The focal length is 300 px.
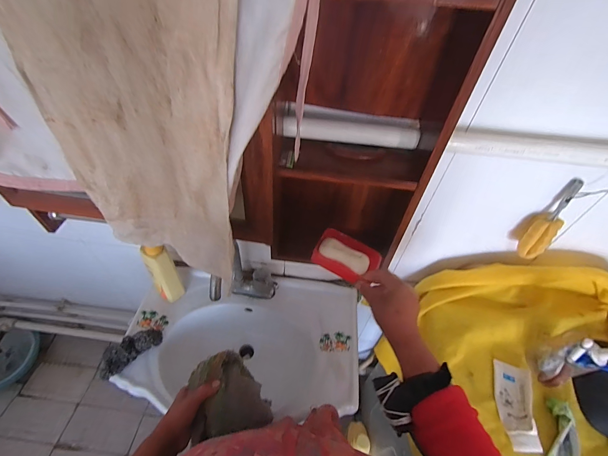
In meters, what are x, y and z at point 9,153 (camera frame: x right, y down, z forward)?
(-0.439, -0.110, 0.442)

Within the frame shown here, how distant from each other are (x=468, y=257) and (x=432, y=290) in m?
0.118

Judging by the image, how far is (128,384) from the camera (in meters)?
0.693

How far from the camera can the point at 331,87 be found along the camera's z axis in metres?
0.471

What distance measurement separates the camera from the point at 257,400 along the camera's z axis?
1.674 feet

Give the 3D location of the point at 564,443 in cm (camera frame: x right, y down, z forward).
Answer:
(45.4, 37.6, 52.6)

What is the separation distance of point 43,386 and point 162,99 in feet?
5.906

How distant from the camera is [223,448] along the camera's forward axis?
0.326 m

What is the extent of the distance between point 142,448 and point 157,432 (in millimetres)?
25

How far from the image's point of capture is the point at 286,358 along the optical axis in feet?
2.613

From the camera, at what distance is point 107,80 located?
1.082ft

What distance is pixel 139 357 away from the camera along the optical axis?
0.721 m

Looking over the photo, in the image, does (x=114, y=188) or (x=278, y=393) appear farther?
(x=278, y=393)

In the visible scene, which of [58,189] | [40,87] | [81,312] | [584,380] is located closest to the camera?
[40,87]

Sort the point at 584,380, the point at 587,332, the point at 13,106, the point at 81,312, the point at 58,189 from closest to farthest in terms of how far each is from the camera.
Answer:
the point at 13,106 → the point at 58,189 → the point at 584,380 → the point at 587,332 → the point at 81,312

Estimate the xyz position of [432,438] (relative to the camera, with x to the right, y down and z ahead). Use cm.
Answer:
(15.3, 25.2, 35.7)

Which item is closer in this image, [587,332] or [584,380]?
[584,380]

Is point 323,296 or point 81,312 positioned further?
point 81,312

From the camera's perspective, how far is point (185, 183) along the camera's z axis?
0.388 metres

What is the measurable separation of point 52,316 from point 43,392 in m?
0.356

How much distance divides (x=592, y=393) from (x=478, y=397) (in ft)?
0.695

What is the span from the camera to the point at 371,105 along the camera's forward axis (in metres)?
0.482

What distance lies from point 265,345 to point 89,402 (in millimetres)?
1122
